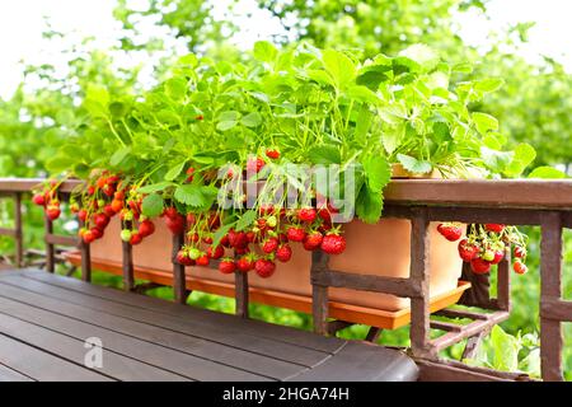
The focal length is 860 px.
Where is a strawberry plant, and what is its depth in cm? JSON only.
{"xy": [279, 153], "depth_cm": 149.0}
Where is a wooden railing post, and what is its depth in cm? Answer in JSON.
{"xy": [551, 295], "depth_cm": 127.1}
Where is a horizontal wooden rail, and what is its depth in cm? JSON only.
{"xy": [367, 282], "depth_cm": 145.4}
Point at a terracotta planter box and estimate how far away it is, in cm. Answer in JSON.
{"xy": [295, 274], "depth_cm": 160.1}
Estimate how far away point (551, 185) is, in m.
1.235
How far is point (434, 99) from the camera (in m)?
1.435
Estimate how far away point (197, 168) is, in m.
1.600
